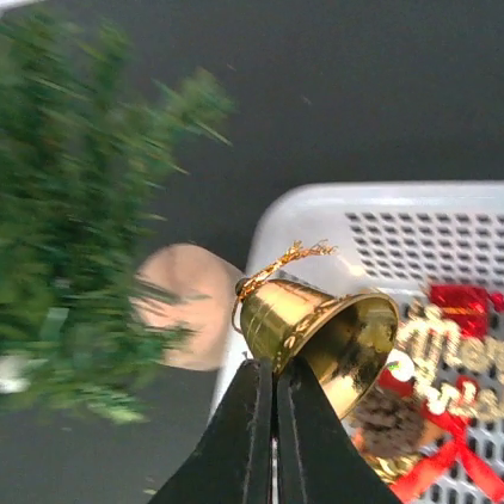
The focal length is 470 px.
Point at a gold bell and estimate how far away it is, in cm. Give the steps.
Position in the image: (343, 336)
Edges: (245, 339), (386, 358)
Size in pixels = sqrt((386 - 245)^2 + (358 - 339)^2) = 142 px
Physical size ≈ 3.5 cm
Distance = focal length * physical size / size in pixels = 470 * 3.5 / 142 = 11.6 cm
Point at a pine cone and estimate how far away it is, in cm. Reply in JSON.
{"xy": [391, 420], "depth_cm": 28.4}
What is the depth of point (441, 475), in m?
0.28
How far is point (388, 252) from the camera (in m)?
0.30
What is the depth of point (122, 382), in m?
0.18
